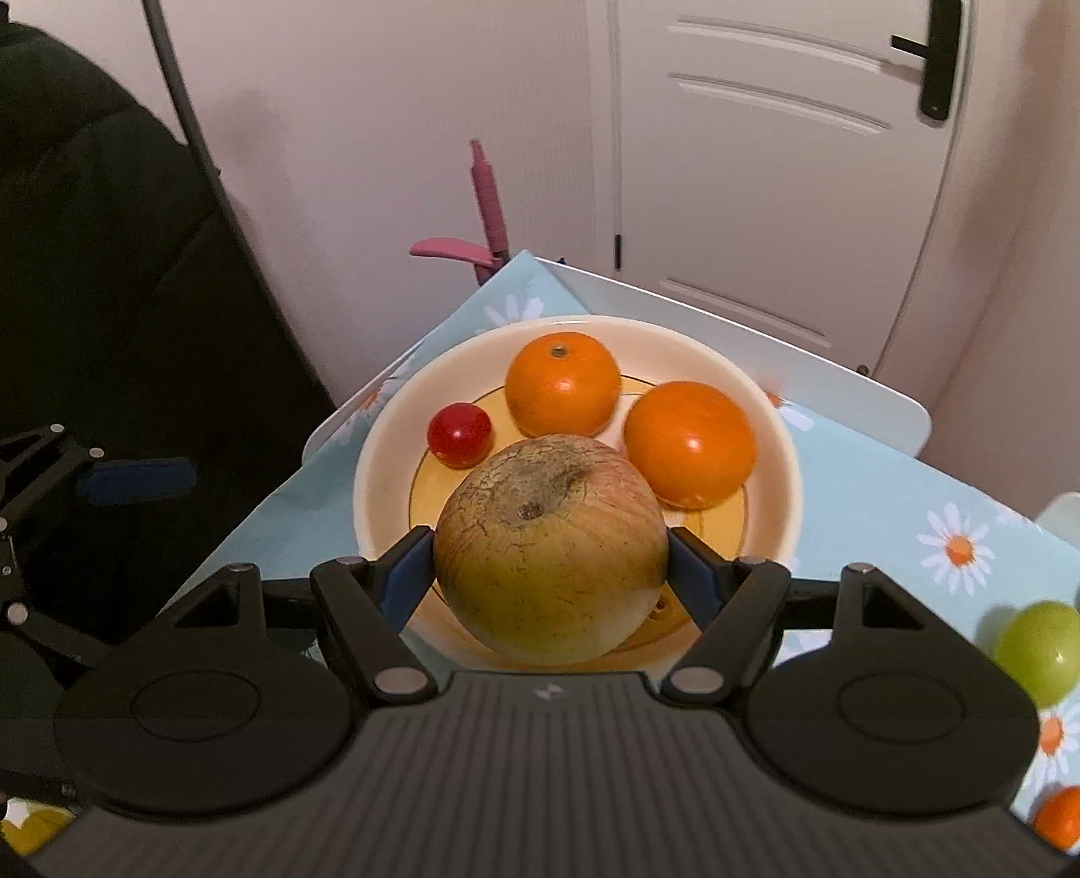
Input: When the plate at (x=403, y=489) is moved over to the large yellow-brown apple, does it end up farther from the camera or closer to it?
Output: Closer.
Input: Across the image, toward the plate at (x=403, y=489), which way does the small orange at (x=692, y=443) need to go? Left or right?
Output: Left.
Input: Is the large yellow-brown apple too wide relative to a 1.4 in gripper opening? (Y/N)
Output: Y.
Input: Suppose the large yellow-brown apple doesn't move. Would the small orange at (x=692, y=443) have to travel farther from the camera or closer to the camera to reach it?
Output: Closer.
